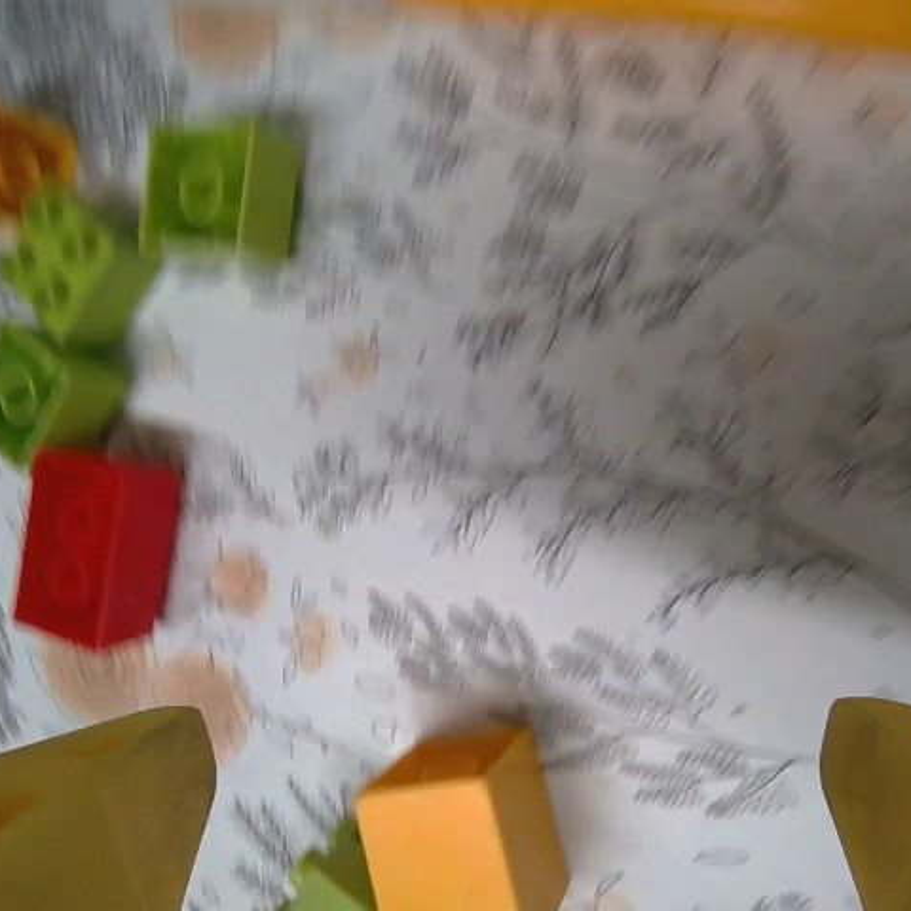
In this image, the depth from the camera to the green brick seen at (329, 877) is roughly 16.2 centimetres.
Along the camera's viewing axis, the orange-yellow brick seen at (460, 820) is 14.9 centimetres out.
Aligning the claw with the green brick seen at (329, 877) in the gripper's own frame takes 4.0 centimetres to the left and 8.1 centimetres down.
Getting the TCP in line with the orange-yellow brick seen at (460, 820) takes 1.1 centimetres to the left and 5.8 centimetres down.
